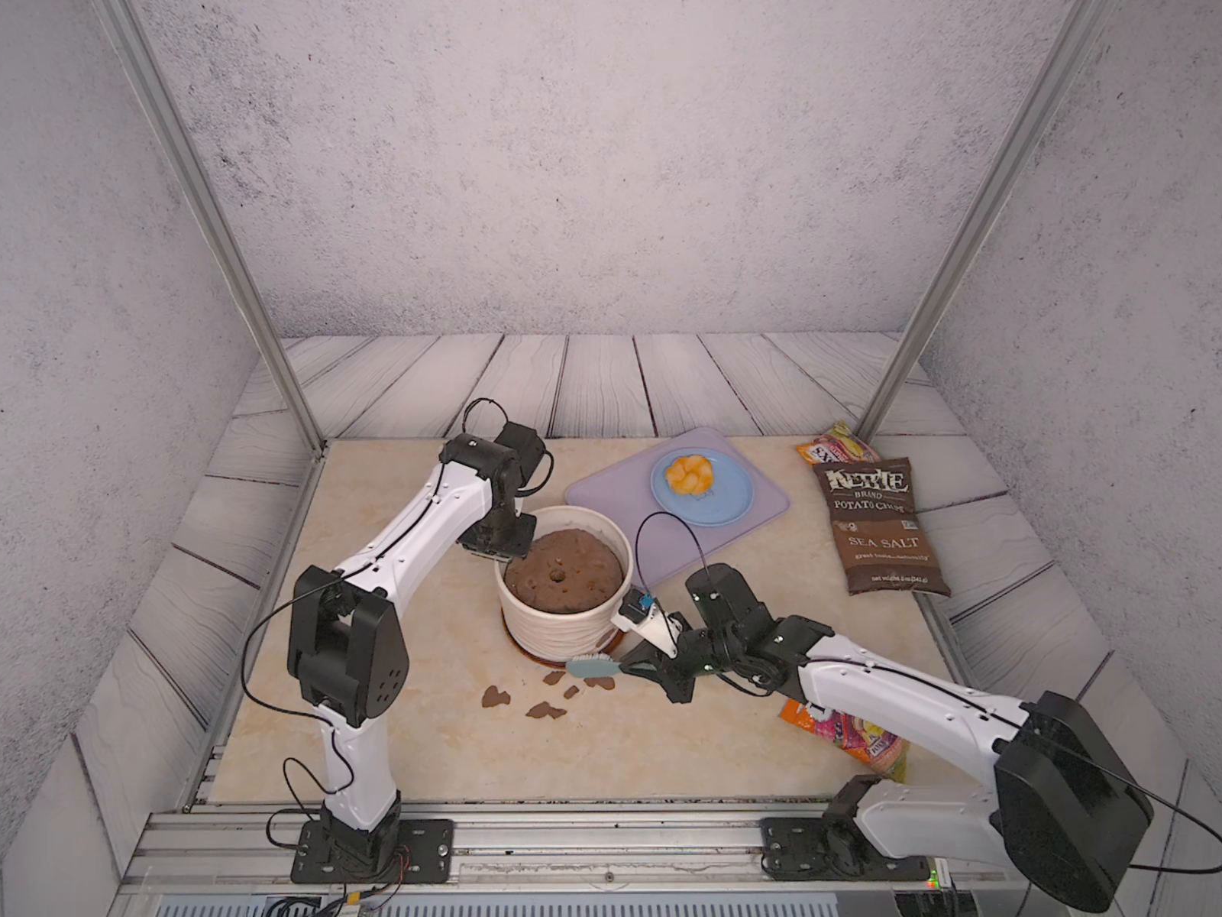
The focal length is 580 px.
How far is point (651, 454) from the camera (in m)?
1.21
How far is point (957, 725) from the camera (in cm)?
46.6
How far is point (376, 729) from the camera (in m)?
0.57
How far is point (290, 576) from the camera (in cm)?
103.2
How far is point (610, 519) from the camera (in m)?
0.89
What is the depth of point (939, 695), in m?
0.49
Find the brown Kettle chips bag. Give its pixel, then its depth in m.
(869, 503), 1.073 m
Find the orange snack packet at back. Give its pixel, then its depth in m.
(838, 444), 1.180 m
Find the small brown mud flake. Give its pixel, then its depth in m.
(542, 708), 0.873 m
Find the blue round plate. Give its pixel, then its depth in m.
(729, 498), 1.126 m
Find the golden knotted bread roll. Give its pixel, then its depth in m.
(690, 475), 1.123 m
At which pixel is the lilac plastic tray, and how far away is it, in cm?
(765, 500), 111.9 cm
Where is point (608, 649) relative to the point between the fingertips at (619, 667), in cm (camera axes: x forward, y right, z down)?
10.4, -0.7, 0.5
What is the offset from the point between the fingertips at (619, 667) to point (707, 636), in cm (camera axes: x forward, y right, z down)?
-8.3, 10.0, -6.5
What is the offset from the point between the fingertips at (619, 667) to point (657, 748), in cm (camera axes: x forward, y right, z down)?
3.8, 5.9, 12.9
